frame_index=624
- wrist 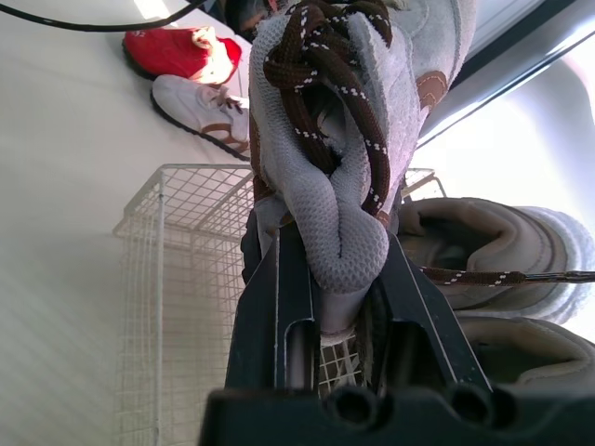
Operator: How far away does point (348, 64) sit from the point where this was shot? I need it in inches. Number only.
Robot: 2.9
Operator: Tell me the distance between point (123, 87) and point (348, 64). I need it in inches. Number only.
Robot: 16.7
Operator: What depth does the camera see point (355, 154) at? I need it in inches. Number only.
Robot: 2.9
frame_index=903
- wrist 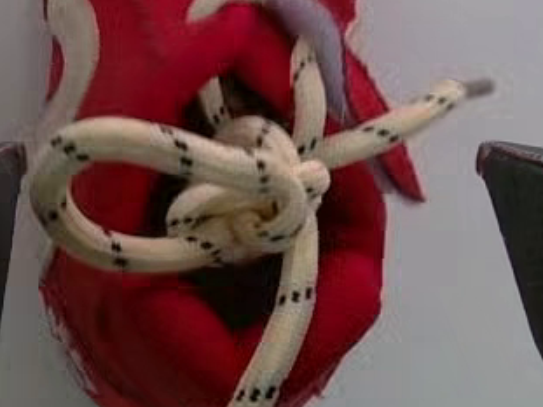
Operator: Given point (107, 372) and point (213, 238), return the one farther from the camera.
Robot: point (107, 372)
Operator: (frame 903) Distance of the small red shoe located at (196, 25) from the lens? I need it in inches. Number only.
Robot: 3.9
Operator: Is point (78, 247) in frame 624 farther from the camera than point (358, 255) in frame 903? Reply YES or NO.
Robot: YES
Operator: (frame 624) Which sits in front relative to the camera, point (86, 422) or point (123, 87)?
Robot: point (86, 422)
